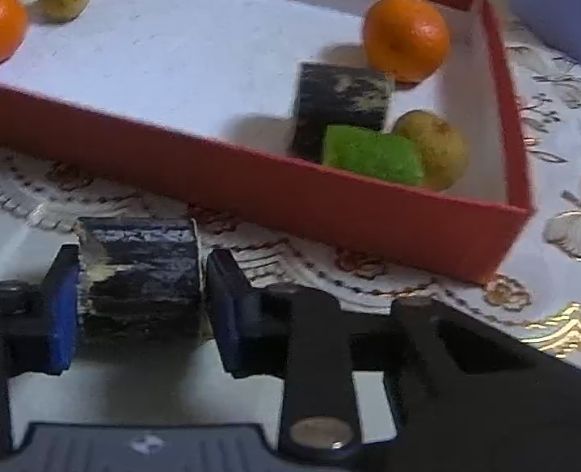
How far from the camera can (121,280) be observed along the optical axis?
0.124 meters

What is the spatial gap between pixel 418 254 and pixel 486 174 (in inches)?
2.31

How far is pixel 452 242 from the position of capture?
0.612ft

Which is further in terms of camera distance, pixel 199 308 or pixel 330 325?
pixel 199 308

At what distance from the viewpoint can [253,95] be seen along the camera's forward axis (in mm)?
254

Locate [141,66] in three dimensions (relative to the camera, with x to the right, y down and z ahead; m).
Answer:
(-0.067, -0.076, 0.258)

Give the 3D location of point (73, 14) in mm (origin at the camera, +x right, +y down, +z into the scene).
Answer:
(-109, -111, 276)

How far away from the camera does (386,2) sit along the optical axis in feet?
0.874

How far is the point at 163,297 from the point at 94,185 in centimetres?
8.9

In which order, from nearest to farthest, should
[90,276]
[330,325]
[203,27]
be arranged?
[330,325] < [90,276] < [203,27]

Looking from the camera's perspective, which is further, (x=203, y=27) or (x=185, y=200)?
(x=203, y=27)

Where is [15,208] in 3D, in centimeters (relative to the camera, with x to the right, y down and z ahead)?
(-9.1, -0.7, 18.6)

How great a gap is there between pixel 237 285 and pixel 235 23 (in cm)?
22.2

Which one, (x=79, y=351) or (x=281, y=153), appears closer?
(x=79, y=351)

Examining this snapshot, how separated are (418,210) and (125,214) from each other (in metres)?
0.094

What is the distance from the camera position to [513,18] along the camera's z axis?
38.0 cm

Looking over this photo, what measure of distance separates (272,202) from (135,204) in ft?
0.153

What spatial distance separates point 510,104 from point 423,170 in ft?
0.175

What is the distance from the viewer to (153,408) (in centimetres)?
14.7

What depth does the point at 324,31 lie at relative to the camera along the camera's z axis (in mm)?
306

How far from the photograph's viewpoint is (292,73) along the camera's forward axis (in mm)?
272

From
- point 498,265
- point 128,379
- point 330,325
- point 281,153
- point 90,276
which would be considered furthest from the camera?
point 281,153

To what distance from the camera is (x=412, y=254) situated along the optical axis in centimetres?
19.4
